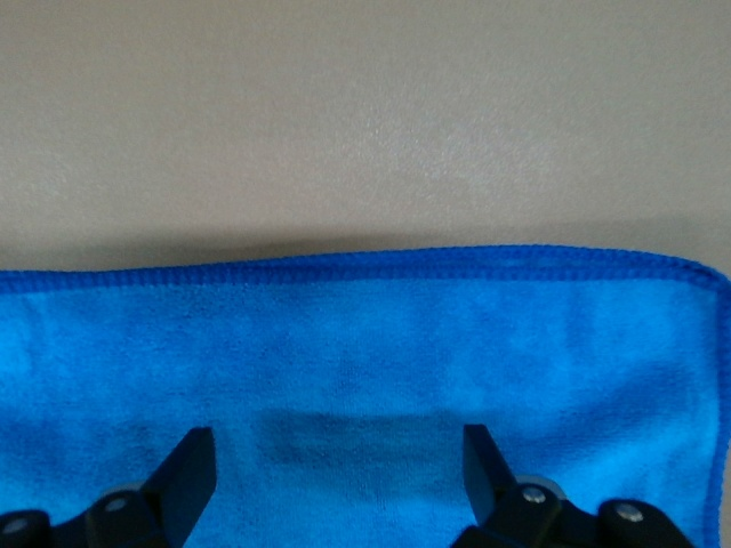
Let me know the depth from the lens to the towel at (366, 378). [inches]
6.2 in
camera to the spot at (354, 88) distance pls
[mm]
145 mm
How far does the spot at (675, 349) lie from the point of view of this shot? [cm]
15.4 cm
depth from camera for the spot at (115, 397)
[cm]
15.7 cm
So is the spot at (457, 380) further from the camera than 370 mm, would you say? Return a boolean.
false
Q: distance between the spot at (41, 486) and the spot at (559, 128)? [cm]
22.3 cm
